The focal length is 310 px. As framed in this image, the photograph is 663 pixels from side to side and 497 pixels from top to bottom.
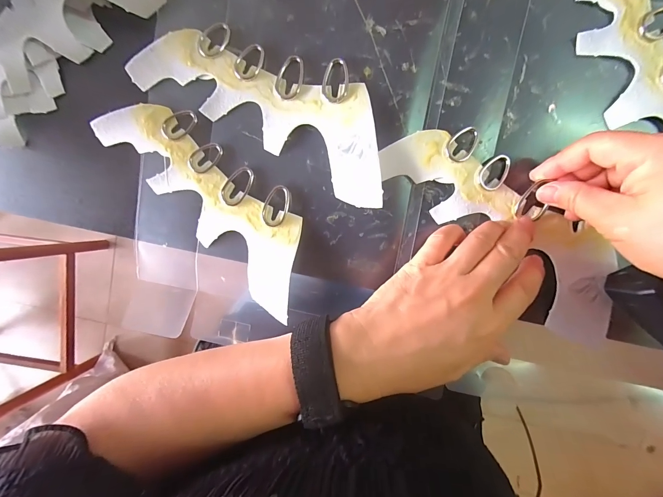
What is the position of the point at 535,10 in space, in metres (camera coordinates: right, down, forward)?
(0.145, -0.169, 0.218)

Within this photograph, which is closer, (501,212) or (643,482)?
(501,212)

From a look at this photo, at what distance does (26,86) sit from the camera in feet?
0.828

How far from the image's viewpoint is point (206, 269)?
0.264m

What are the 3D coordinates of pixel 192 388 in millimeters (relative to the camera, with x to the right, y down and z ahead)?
(-83, 83, 183)

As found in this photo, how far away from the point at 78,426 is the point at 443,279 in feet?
0.746

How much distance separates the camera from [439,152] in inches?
8.94

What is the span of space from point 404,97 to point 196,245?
0.666 ft

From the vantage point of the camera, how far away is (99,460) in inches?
6.59

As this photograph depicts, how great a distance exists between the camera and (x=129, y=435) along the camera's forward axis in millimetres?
175

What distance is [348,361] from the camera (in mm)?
172

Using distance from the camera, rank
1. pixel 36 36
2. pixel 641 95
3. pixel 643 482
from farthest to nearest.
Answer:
pixel 643 482
pixel 36 36
pixel 641 95

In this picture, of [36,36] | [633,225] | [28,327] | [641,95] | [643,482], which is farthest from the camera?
[28,327]

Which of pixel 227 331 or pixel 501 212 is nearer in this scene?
pixel 501 212

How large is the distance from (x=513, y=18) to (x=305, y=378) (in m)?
0.282

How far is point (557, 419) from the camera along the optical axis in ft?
3.380

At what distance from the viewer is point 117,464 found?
0.554 ft

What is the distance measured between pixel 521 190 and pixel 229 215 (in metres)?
0.225

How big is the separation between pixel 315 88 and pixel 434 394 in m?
0.255

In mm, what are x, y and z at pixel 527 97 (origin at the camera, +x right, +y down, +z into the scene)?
(143, -111, 224)

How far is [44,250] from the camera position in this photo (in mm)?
840

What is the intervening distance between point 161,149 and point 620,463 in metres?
1.494

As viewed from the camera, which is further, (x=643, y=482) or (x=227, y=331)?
(x=643, y=482)
